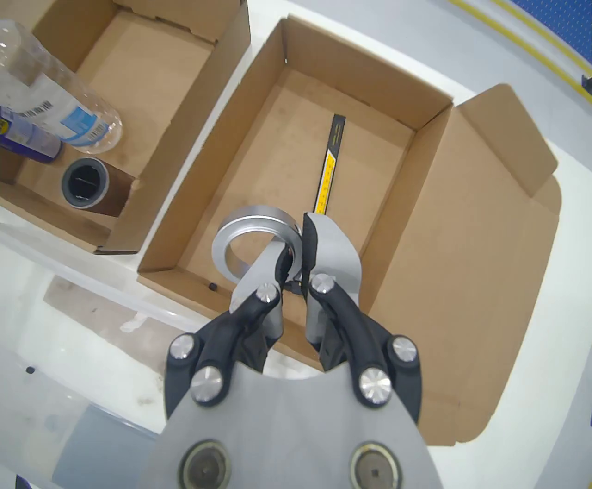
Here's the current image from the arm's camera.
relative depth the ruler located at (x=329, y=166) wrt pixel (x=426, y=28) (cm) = -99.6
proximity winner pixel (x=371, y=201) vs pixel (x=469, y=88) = pixel (x=371, y=201)
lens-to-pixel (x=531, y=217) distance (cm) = 29.6
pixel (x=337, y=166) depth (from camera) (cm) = 28.5
